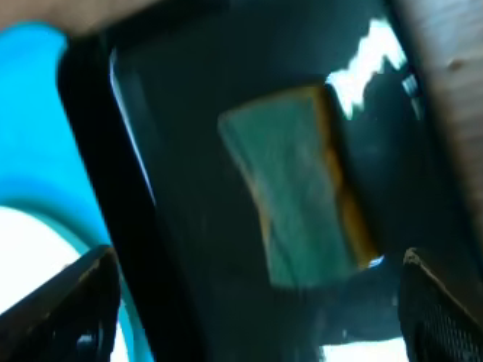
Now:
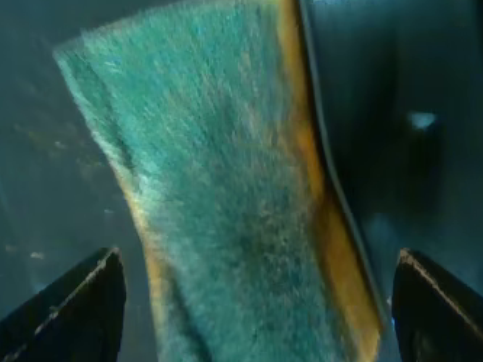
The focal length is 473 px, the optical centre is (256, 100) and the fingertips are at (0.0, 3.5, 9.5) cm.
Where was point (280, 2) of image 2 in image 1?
[314, 94]
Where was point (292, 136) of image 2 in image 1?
[323, 158]
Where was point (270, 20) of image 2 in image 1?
[309, 103]
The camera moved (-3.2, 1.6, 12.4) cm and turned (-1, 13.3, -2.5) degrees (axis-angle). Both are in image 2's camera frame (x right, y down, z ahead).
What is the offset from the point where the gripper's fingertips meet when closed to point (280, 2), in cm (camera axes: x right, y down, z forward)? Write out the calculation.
In image 1: (314, 94)
Lens distortion: small
Corrected for the turn = (314, 94) rotated by (1, -13.3, 2.5) degrees = (204, 86)
Shift in y = 86 − 2 = 84 px
Pixels from centre = 86 − 100 = -14 px
Depth = (focal length × move down − pixels from centre × move ahead) ÷ shift = (473 × 1.6 − (-14) × 12.4) ÷ 84 = (756.8 − (-173.6)) ÷ 84 = 930.4 ÷ 84 = 11.1 cm
Right of the camera = (x − centre x) × depth ÷ focal length = (280 − 256) × 11.1 ÷ 473 = 0.6 cm
Down from the camera = (y − centre y) × depth ÷ focal length = (2 − 100) × 11.1 ÷ 473 = -2.3 cm
From the fingertips = (right, down, depth) − fingertips = (0.6, -2.3, 11.1) − (0.0, 3.5, 9.5) = (0.6, -5.8, 1.6) cm
Would closing now pinch that exact spot? no
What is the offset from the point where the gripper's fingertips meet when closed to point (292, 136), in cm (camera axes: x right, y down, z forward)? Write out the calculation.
In image 1: (323, 158)
Lens distortion: small
Corrected for the turn = (323, 158) rotated by (1, -13.3, 2.5) degrees = (210, 150)
Shift in x = 210 − 292 = -82 px
Pixels from centre = 210 − 256 = -46 px
Depth = (focal length × move right − pixels from centre × move ahead) ÷ shift = (473 × (-3.2) − (-46) × 12.4) ÷ (-82) = (-1513.6 − (-570.4)) ÷ (-82) = -943.2 ÷ (-82) = 11.5 cm
Right of the camera = (x − centre x) × depth ÷ focal length = (292 − 256) × 11.5 ÷ 473 = 0.9 cm
Down from the camera = (y − centre y) × depth ÷ focal length = (136 − 100) × 11.5 ÷ 473 = 0.9 cm
From the fingertips = (right, down, depth) − fingertips = (0.9, 0.9, 11.5) − (0.0, 3.5, 9.5) = (0.9, -2.6, 2.0) cm
Would closing now pinch that exact spot? no
